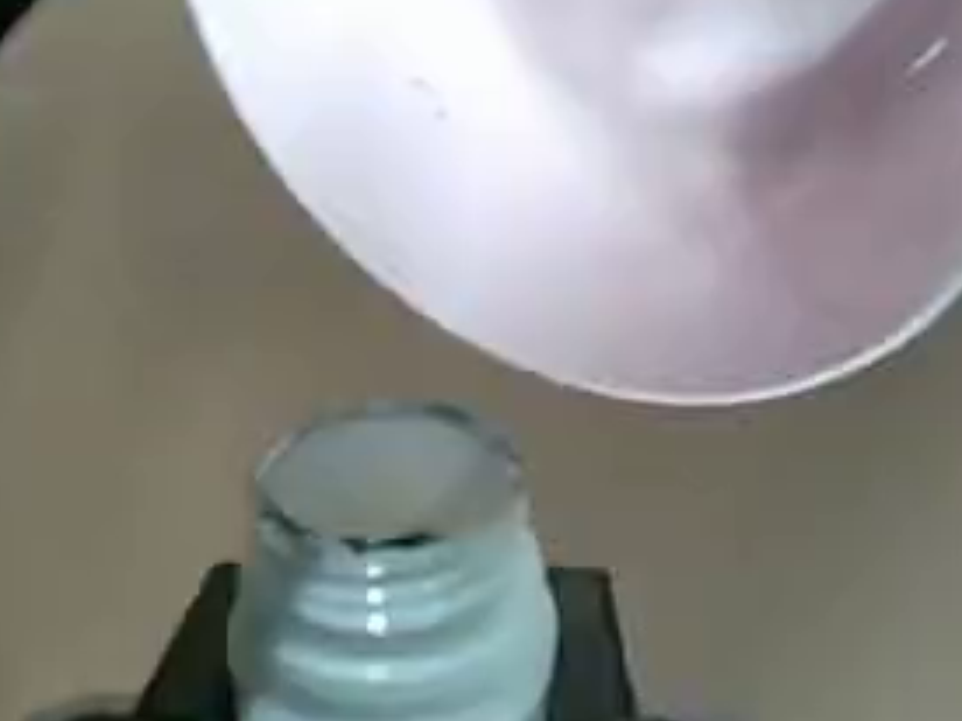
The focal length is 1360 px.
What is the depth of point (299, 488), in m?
0.129
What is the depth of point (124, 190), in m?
0.449
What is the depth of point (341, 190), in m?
0.206
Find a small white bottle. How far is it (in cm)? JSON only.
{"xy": [397, 614], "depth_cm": 12.1}
